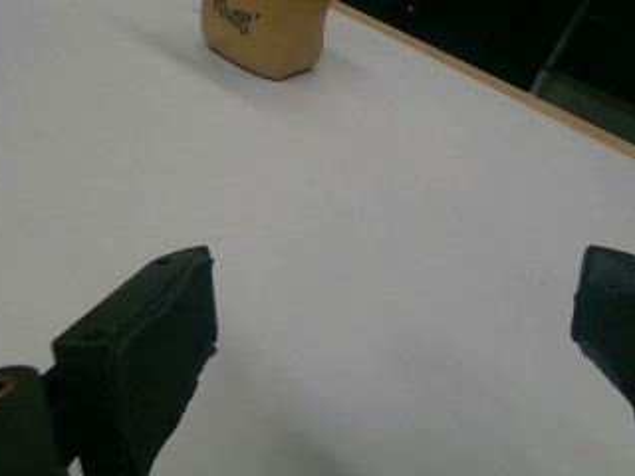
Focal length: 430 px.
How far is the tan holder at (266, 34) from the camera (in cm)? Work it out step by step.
Actual span ≈ 8.1 cm
Edges: (205, 40), (322, 40)
Span in the image = 322 - 205 = 117 px
Depth = focal length * actual span / span in the image = 430 * 8.1 / 117 = 29.8 cm
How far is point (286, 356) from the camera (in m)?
0.149
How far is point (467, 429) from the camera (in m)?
0.145
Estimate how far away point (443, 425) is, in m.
0.144
